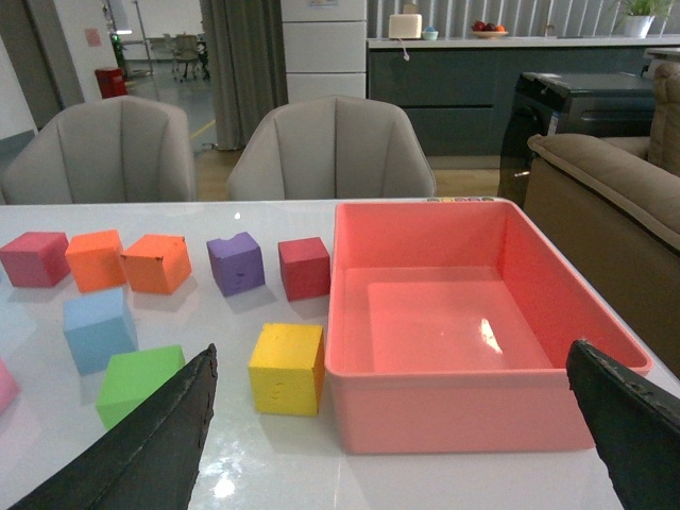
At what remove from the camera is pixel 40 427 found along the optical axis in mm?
399

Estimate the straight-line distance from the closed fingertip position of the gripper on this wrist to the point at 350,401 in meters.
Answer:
0.236

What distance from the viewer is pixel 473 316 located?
0.530 meters

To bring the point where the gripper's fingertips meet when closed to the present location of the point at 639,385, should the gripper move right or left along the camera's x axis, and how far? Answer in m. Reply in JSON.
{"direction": "right", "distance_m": 0.049}

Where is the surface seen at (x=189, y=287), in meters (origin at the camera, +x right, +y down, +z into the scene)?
(-0.216, 0.039, 0.604)

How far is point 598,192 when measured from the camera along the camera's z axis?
128.8cm

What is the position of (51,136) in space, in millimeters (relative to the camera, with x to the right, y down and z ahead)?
(-724, -310, 1049)

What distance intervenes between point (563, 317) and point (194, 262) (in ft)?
1.689

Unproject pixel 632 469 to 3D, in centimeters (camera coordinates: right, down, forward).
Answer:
(5.6, 4.0, 8.0)

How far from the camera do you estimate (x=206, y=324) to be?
20.95 inches

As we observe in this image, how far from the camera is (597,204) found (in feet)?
4.224

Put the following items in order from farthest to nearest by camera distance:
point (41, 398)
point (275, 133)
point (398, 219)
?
point (275, 133) > point (398, 219) > point (41, 398)

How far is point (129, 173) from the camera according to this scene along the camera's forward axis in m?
1.087

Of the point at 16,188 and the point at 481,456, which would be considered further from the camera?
the point at 16,188

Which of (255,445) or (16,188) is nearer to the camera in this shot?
(255,445)

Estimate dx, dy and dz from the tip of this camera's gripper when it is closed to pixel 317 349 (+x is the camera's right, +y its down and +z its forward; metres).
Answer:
(-0.029, 0.060, 0.291)

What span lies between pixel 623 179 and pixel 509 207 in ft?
2.842

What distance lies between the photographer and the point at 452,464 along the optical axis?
359 mm

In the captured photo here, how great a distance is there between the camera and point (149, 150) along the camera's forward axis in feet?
3.449

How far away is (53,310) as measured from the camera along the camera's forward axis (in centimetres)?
56.1

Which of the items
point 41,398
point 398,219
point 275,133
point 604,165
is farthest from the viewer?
point 604,165

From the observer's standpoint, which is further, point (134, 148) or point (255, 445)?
point (134, 148)

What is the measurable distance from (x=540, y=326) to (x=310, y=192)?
0.709m

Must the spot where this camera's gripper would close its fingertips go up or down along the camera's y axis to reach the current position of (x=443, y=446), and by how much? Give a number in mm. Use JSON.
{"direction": "down", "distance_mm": 136}

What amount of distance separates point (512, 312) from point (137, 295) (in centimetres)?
50.3

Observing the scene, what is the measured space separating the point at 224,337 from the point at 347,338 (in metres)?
0.148

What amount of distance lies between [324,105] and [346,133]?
9.4 cm
